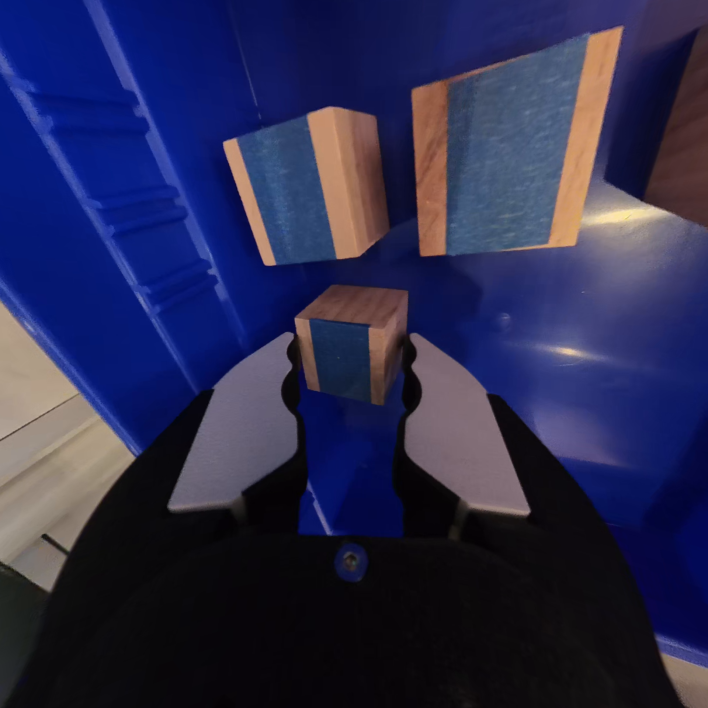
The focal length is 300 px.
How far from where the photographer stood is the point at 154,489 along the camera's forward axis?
0.209ft

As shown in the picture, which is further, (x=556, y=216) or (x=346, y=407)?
(x=346, y=407)

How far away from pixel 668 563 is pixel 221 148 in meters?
0.280

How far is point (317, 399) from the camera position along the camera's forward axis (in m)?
0.173

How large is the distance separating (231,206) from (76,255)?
0.173 feet

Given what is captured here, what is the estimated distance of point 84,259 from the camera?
7.7cm

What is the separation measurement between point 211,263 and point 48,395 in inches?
100.63

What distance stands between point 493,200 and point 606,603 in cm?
8.4

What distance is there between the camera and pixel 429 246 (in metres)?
0.086

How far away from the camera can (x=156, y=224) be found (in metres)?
0.091

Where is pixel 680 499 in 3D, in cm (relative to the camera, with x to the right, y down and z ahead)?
(16.0, 7.1, 14.6)

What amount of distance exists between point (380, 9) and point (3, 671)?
1.495 m

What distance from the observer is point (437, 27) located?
0.089 m

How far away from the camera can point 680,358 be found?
0.112 m

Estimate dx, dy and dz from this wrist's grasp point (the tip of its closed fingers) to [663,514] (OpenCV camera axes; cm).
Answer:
(16.1, 9.1, 0.9)

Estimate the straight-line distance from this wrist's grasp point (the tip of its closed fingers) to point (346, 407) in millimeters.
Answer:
71

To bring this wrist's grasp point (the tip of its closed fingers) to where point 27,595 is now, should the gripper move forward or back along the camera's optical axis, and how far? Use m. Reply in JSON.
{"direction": "forward", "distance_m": 0.717}

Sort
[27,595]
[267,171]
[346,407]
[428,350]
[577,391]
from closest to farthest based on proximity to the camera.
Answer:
[267,171], [428,350], [577,391], [346,407], [27,595]

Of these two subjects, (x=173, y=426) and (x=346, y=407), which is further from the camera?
(x=346, y=407)

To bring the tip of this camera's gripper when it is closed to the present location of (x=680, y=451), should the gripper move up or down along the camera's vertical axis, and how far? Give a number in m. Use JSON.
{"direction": "down", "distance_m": 0.051}

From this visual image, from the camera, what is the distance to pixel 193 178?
9.8 centimetres

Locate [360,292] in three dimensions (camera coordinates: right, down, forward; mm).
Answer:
(3, -29, 138)

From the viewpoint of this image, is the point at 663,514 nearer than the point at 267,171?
No

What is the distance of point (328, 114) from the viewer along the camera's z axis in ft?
0.254

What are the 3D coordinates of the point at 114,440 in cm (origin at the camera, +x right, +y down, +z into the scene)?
(-161.8, 58.4, 200.7)

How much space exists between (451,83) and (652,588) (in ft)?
0.762

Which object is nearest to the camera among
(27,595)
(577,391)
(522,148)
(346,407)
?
(522,148)
